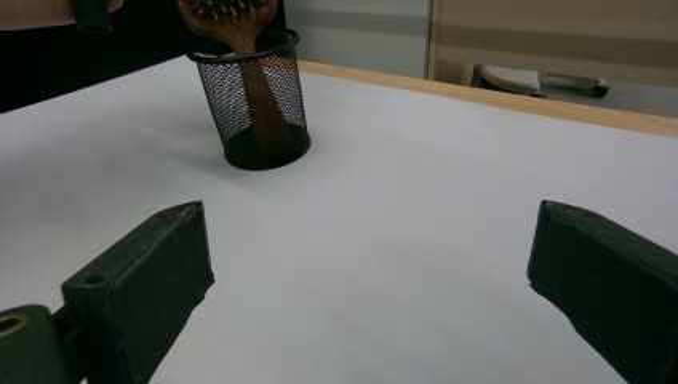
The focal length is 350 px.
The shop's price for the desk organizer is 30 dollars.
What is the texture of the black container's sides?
Its sides are a see-through mesh with many tiny holes.
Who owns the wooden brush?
Can't tell from the photo.
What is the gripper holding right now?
The gripper isn't holding anything; its jaws are open and empty.
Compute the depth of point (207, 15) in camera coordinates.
0.286 meters
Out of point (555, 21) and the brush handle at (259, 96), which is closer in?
the brush handle at (259, 96)
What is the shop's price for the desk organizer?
30 dollars
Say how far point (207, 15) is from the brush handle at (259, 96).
0.085 meters
